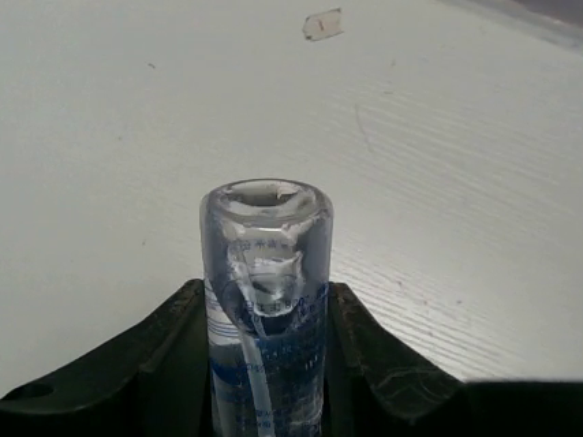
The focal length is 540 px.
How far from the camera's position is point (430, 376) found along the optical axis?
0.082 metres

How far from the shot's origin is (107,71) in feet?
1.241

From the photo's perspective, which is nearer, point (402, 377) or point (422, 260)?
point (402, 377)

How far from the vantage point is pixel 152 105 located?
1.213 feet

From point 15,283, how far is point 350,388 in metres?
0.309

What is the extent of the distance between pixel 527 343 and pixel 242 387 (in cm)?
23.5

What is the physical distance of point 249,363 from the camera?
0.459 ft

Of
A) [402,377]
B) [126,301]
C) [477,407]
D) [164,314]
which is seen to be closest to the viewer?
[477,407]

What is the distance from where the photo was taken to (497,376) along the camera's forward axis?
0.312 meters

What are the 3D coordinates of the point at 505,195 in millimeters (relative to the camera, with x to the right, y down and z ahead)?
(138, -14, 345)

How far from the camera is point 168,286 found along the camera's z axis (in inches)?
13.11

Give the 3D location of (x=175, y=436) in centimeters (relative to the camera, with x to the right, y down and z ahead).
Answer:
(-2.2, 4.1, 10.0)

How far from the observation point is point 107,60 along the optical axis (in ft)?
1.250

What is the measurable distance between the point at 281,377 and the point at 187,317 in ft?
0.135

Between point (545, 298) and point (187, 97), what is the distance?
266 millimetres

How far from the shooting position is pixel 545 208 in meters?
0.342

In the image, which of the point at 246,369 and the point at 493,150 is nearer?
the point at 246,369

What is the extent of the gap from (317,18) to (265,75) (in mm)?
59

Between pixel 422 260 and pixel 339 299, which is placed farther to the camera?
pixel 422 260

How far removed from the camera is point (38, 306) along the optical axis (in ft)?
1.086

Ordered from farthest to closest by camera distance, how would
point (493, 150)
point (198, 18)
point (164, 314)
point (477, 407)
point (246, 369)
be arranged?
1. point (198, 18)
2. point (493, 150)
3. point (246, 369)
4. point (164, 314)
5. point (477, 407)

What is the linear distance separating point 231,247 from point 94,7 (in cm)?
33.0

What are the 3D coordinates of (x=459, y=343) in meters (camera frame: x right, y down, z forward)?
(0.100, 0.075, 0.319)
